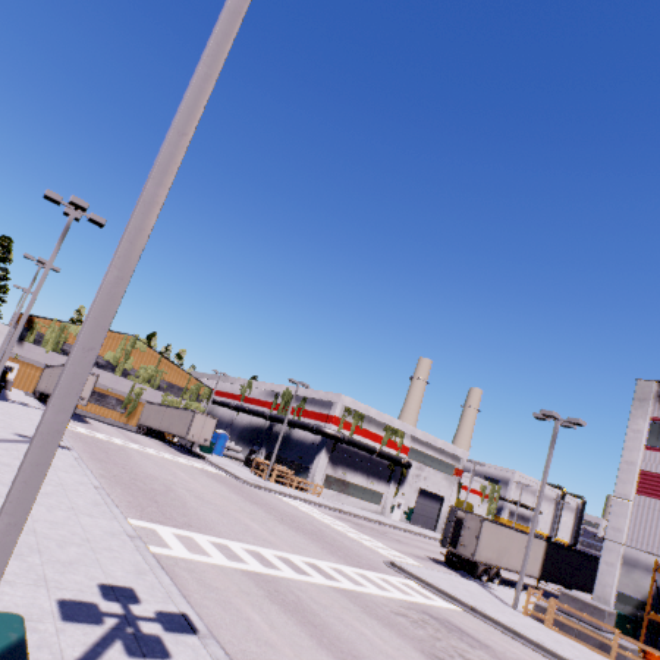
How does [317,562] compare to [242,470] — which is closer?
[317,562]

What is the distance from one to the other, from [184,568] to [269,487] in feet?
88.9

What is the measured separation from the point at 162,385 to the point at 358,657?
5045 centimetres

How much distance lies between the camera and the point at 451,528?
3170 cm

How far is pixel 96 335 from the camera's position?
3.51 metres

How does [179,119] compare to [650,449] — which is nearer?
[179,119]

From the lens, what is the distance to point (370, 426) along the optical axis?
53.6 meters

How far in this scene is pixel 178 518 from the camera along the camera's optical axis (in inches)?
677

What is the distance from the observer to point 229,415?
68.3 m

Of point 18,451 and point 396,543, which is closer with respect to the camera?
point 18,451

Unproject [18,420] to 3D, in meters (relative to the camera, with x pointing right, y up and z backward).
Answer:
(-17.70, -5.17, -24.44)

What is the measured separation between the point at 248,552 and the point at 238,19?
1621 cm

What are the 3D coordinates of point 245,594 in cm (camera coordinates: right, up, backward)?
(-225, -699, -1184)

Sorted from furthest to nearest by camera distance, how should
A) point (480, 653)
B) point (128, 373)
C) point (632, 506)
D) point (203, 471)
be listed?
point (128, 373) → point (203, 471) → point (632, 506) → point (480, 653)

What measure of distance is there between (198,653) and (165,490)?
15626mm

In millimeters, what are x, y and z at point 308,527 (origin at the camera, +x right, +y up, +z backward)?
(-1366, -11668, -27098)

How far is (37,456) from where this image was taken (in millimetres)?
3223

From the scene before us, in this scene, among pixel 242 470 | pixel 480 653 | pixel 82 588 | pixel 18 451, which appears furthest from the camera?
pixel 242 470

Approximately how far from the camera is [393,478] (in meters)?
55.4

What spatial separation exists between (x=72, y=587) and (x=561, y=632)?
72.8 ft

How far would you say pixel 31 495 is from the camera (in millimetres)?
3189

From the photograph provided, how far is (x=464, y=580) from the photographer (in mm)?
27371

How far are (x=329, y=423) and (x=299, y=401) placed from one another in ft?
23.5
